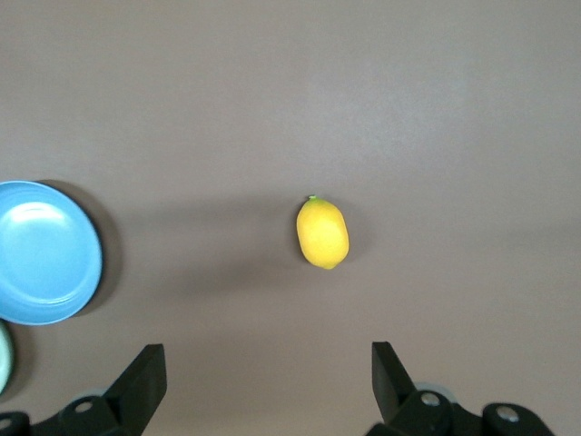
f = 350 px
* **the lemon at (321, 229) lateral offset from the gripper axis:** 46 mm right
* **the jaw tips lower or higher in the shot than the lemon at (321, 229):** lower
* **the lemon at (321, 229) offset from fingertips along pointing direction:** 239 mm
